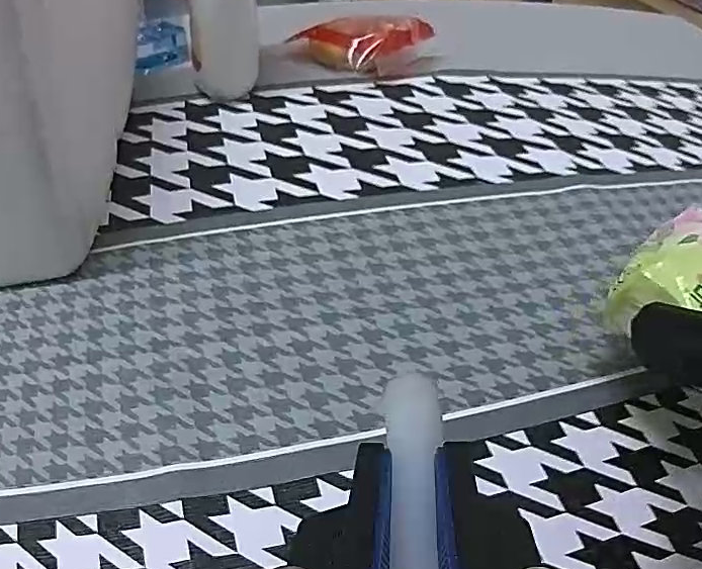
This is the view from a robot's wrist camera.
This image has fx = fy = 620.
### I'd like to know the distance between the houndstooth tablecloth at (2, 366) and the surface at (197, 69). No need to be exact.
20 centimeters

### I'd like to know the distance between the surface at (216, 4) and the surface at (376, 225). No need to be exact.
15 centimeters

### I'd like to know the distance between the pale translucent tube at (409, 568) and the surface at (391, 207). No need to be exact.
18 centimeters

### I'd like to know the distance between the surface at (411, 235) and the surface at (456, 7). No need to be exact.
32 centimeters

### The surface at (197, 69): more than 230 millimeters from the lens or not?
yes

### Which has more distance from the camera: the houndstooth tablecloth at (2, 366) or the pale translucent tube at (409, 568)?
the houndstooth tablecloth

